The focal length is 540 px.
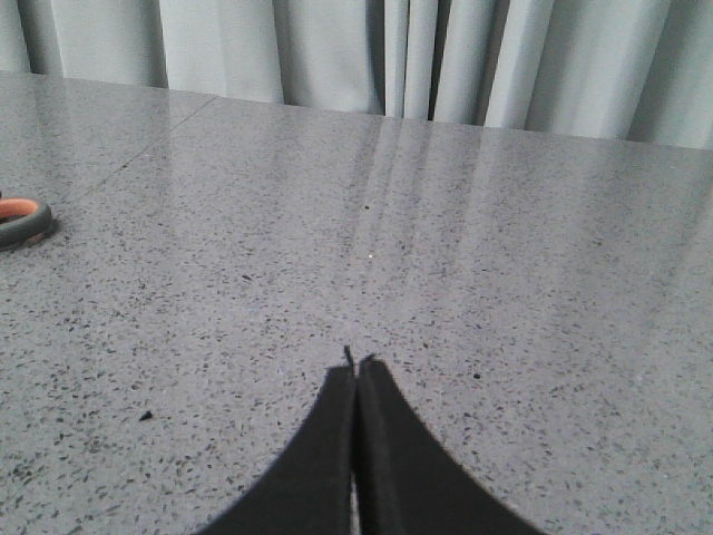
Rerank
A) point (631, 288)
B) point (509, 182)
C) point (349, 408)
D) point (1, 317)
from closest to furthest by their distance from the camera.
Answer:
1. point (349, 408)
2. point (1, 317)
3. point (631, 288)
4. point (509, 182)

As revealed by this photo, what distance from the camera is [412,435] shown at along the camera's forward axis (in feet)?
0.274

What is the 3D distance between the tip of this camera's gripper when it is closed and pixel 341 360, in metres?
0.118

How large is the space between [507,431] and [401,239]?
0.159 meters

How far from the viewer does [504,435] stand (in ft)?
0.676

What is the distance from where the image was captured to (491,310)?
11.00 inches

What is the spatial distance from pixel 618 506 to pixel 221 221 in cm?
25.6

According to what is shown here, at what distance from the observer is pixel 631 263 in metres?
0.339

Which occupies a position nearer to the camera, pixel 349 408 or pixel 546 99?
pixel 349 408

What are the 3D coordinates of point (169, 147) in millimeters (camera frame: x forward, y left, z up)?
(450, 157, 89)

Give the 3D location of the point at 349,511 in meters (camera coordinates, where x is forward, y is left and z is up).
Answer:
(0.067, 0.001, -0.031)

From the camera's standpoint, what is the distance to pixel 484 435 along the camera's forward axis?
0.673 ft

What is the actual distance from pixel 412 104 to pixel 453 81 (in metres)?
0.051

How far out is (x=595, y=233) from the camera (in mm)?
376

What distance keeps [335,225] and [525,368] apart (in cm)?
15.6

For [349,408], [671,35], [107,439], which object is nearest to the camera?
[349,408]

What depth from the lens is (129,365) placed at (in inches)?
8.69

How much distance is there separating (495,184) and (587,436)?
269mm

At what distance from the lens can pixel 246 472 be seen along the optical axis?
0.181m

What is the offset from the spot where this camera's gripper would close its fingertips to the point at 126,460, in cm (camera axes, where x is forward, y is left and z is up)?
(6.4, 7.8, -3.6)

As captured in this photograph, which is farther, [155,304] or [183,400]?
[155,304]

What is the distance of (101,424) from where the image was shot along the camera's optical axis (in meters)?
0.193

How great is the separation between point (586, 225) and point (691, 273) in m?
0.074

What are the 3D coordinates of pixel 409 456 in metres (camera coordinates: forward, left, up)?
(0.078, -0.007, -0.028)

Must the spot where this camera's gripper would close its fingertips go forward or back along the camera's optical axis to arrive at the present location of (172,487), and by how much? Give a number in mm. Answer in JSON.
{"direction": "forward", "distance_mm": 57}

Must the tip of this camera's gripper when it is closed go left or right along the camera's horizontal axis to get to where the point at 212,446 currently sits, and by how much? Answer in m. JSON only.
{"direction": "left", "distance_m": 0.052}

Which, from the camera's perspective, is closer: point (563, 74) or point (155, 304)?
point (155, 304)
